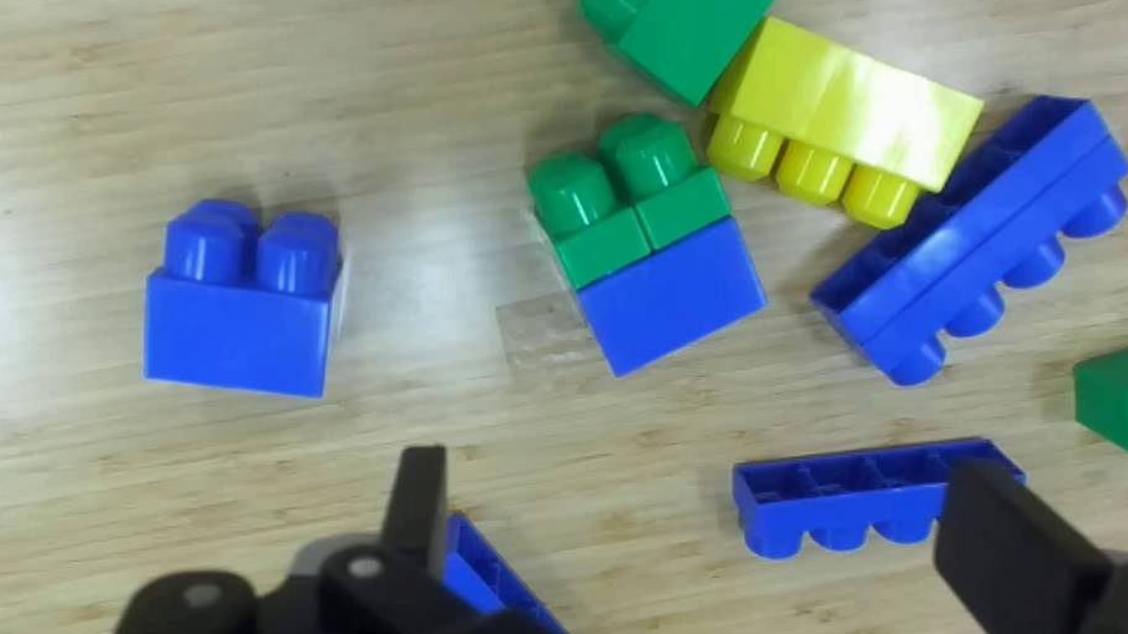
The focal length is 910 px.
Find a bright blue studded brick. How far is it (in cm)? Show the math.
Location: (1031, 191)
Endpoints: (858, 348), (1108, 132)
Size in pixels = √((1108 - 858)² + (348 - 132)²) = 330 px
Physical size ≈ 12.9 cm
Depth = focal length · physical size / size in pixels = 910 · 12.9 / 330 = 35.6 cm
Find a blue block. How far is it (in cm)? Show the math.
Location: (826, 496)
Endpoints: (874, 450), (884, 536)
Size in pixels = √((884 - 874)² + (536 - 450)²) = 87 px
Physical size ≈ 4.2 cm
Depth = focal length · physical size / size in pixels = 910 · 4.2 / 87 = 43.9 cm
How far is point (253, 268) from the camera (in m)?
0.343
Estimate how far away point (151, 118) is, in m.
0.354
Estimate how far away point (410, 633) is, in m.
0.100
